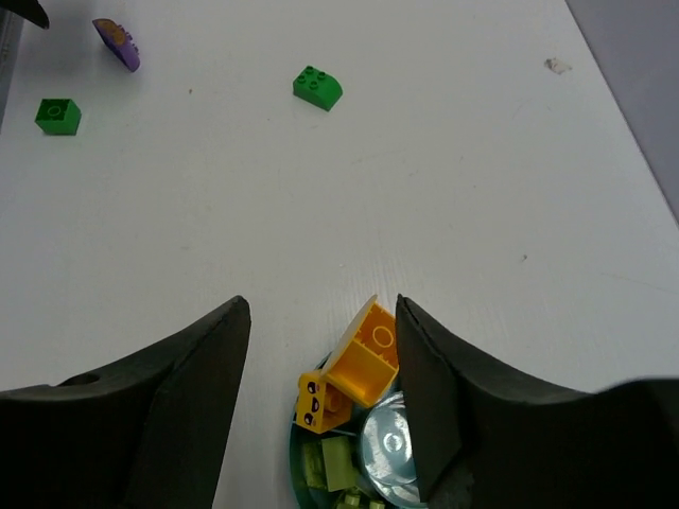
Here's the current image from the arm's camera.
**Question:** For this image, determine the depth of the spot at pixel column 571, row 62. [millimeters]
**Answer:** 498 millimeters, roughly.

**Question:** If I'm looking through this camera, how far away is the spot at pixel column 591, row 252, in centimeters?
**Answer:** Approximately 40.3 centimeters.

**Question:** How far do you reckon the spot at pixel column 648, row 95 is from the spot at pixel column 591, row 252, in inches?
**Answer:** It's about 7.6 inches.

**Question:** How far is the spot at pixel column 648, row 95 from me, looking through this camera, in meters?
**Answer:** Its depth is about 0.441 meters.

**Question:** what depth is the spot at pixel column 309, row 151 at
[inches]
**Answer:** I'd say 17.6 inches.

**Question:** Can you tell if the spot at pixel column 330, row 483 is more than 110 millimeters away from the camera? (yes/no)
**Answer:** yes

